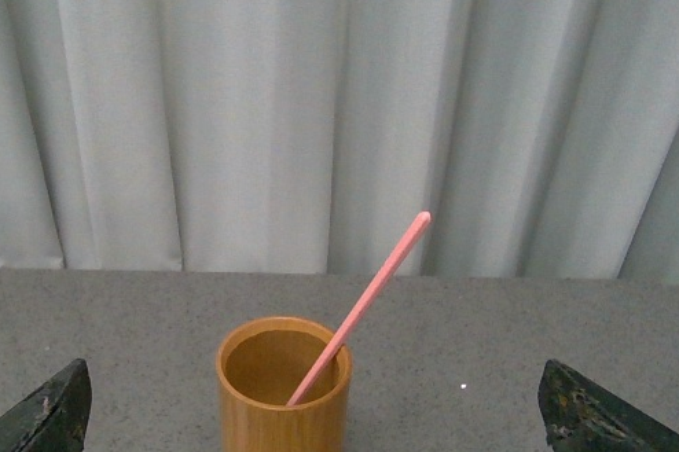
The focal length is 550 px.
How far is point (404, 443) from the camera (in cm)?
43.1
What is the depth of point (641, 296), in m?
0.602
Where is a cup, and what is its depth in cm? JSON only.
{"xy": [281, 451], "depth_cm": 31.2}
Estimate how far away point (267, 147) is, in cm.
56.4
